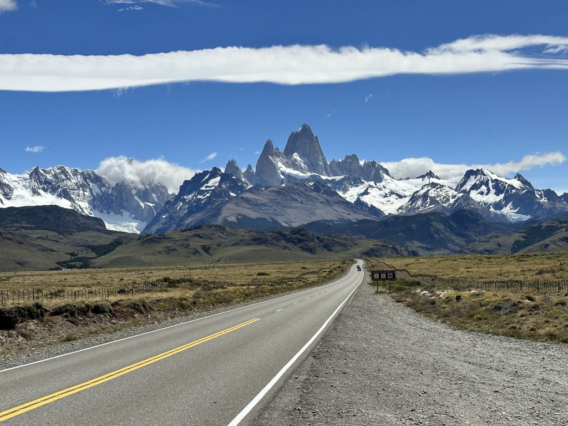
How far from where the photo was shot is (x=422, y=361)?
1536cm

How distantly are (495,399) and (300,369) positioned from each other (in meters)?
5.30

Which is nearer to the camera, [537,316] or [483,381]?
[483,381]

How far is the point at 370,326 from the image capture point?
82.9ft

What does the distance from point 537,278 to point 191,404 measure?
2706 inches

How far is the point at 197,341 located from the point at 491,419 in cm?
1248

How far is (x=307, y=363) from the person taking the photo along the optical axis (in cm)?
1477

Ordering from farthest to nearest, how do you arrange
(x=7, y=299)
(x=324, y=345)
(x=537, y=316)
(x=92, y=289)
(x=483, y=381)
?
1. (x=92, y=289)
2. (x=7, y=299)
3. (x=537, y=316)
4. (x=324, y=345)
5. (x=483, y=381)

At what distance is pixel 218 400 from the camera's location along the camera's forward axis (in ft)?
34.3

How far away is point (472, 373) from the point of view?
13617 millimetres

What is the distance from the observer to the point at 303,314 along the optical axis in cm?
3133

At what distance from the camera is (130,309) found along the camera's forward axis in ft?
99.5

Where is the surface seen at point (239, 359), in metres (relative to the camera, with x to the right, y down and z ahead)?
(-1.44, 4.71, 15.40)

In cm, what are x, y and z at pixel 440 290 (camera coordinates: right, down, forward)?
(1508, 745, 4597)

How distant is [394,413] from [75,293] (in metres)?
55.6

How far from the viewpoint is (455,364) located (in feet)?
48.9

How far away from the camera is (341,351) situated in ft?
56.7

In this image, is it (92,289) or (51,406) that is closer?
(51,406)

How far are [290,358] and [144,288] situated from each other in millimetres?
42884

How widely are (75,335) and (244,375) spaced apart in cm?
1325

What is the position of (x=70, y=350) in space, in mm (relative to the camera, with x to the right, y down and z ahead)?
(-8109, 5227, 18109)

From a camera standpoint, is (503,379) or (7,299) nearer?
(503,379)

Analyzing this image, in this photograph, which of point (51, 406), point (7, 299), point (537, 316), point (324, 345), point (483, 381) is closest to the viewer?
point (51, 406)
